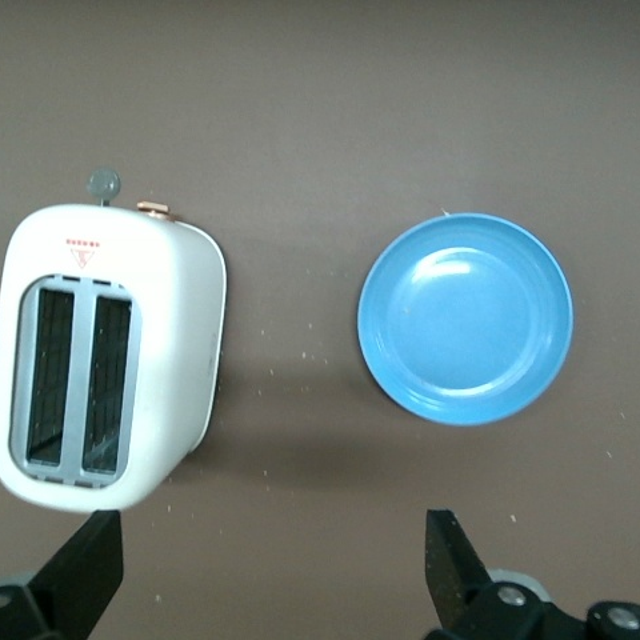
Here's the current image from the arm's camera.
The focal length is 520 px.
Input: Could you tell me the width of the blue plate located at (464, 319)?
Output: Looks like 19.9 cm.
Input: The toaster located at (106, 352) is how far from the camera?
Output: 38.4 cm from the camera.
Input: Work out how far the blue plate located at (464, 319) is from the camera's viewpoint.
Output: Depth: 49.9 cm.
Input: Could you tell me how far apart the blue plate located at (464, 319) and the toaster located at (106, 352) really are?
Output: 32.4 cm
